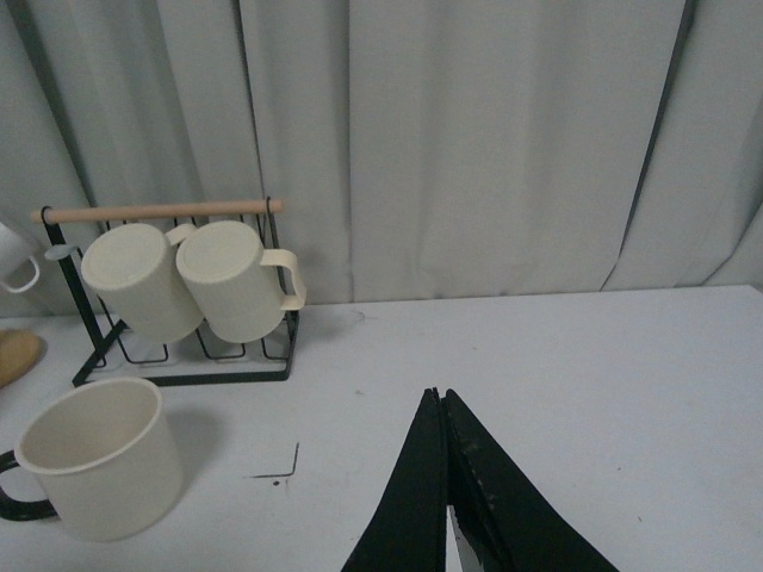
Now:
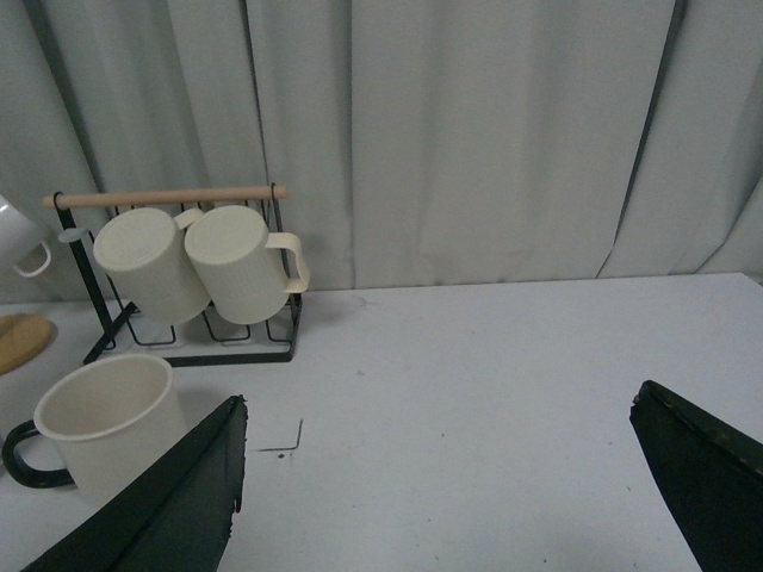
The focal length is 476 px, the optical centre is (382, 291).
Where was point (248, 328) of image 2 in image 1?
[243, 346]
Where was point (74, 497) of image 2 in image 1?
[57, 530]
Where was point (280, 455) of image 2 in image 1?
[275, 482]
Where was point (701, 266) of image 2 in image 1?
[708, 278]
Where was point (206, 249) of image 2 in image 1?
[198, 267]
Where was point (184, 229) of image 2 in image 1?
[176, 245]
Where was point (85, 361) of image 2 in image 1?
[73, 381]
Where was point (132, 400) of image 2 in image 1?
[121, 426]
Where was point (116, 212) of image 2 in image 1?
[107, 227]
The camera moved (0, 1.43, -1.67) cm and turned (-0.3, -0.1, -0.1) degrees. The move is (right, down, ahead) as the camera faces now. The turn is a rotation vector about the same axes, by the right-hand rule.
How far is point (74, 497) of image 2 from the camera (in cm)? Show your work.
In image 1: (57, 530)
Lens distortion: small
Corrected for the turn = (57, 530) rotated by (0.3, 0.1, 0.1) degrees = (59, 526)
Parallax in y = 526 - 497 = 29 px
Pixels from centre = 526 - 291 = 235 px
Depth = (focal length * move down - pixels from centre * move ahead) / parallax = (476 * 1.43 - 235 * (-1.67)) / 29 = (680.68 - (-392.45)) / 29 = 1073.13 / 29 = 37.0 cm
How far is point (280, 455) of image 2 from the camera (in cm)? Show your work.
In image 1: (275, 482)
Lens distortion: small
Corrected for the turn = (275, 482) rotated by (0.3, 0.1, 0.1) degrees = (276, 479)
Parallax in y = 479 - 455 = 24 px
Pixels from centre = 479 - 291 = 188 px
Depth = (focal length * move down - pixels from centre * move ahead) / parallax = (476 * 1.43 - 188 * (-1.67)) / 24 = (680.68 - (-313.96)) / 24 = 994.64 / 24 = 41.4 cm
